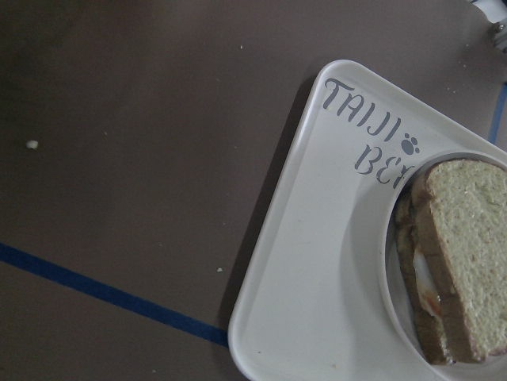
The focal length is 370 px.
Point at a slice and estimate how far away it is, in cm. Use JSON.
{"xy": [451, 216], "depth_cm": 28.9}
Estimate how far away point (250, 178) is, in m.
0.282
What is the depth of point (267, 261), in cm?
27.4
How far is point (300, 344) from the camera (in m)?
0.272
